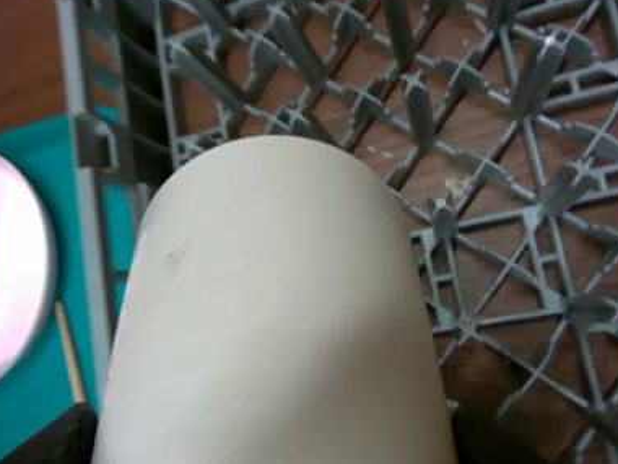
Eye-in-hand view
<question>What's the difference between how far the surface at (439, 7) is and how far the surface at (135, 386) is from the camera?</question>
<answer>0.233 metres</answer>
<question>What's the difference between how far the surface at (104, 127) is and how far the surface at (257, 463) is from the camera?</question>
<answer>0.208 metres</answer>
<question>What's the difference between how far the surface at (20, 339) is and how far the surface at (111, 329) is from the camera?</question>
<answer>0.112 metres</answer>
<question>How far does the camera sit from the surface at (12, 38)?</question>
<answer>0.410 metres</answer>
<question>distance from the surface at (104, 127) to the surface at (135, 386)?</question>
<answer>0.226 metres</answer>
<question>The surface at (257, 463) is how far from the surface at (439, 7)?</question>
<answer>0.304 metres</answer>
<question>Tell me how far it is between the surface at (12, 38) and the surface at (20, 339).</question>
<answer>0.241 metres</answer>
